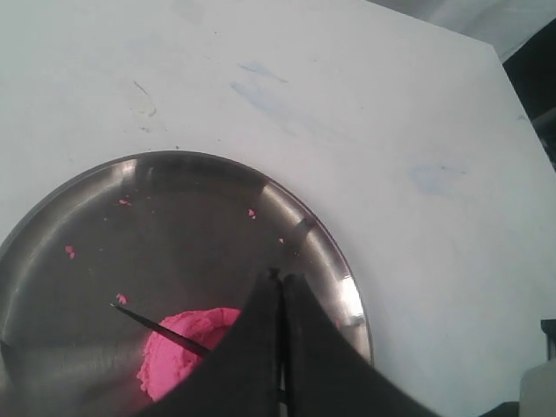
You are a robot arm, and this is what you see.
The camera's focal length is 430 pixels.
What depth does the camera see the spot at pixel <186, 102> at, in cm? The camera is 37.5 centimetres from the spot at pixel <186, 102>.
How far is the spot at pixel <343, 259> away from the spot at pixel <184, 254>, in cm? They're about 13.6 centimetres apart.
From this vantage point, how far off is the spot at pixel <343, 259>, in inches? 14.6 inches.
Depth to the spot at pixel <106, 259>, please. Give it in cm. Its depth is about 28.3 centimetres.
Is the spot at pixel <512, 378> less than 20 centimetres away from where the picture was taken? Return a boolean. false
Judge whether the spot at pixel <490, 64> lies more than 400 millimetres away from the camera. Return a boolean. true
